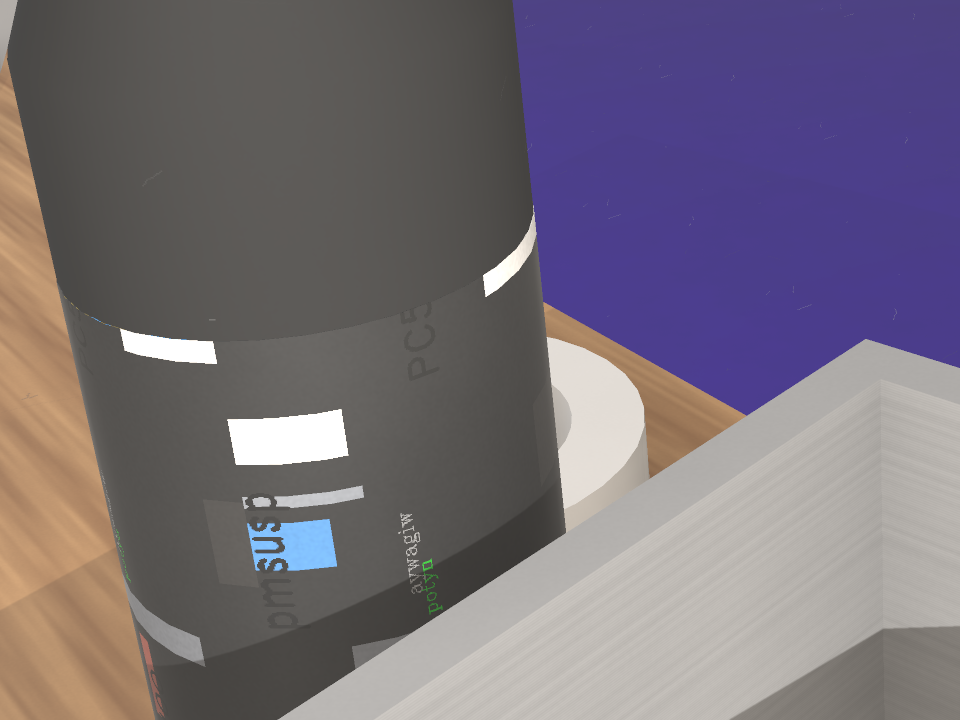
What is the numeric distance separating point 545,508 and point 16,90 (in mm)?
106

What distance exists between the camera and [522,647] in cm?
26.6

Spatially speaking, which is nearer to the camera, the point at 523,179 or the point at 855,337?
the point at 523,179

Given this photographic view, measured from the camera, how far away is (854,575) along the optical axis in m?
0.32

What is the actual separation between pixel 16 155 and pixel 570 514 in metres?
0.40

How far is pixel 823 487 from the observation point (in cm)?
30.9

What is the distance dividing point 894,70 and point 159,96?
2316 mm

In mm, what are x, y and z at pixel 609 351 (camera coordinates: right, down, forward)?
(39, -3, 589)

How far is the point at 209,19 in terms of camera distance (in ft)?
0.86

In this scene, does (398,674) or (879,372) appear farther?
(879,372)

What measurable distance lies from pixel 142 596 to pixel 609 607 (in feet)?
0.27

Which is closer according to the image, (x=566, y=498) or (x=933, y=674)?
(x=933, y=674)

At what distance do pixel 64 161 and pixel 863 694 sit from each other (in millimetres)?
161

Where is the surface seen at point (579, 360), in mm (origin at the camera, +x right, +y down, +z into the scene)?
(27, 0, 534)

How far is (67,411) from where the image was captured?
0.59 m

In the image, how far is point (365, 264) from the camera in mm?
277

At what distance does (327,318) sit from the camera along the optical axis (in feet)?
0.91

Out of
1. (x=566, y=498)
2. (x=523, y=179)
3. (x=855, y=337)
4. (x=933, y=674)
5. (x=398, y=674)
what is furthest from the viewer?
(x=855, y=337)

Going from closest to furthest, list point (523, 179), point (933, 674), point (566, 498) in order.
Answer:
point (523, 179)
point (933, 674)
point (566, 498)

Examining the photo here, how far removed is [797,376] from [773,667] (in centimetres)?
151.6

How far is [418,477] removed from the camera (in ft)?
0.97

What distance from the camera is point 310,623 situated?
0.30 metres

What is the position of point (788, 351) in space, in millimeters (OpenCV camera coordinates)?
(290, -8, 1853)
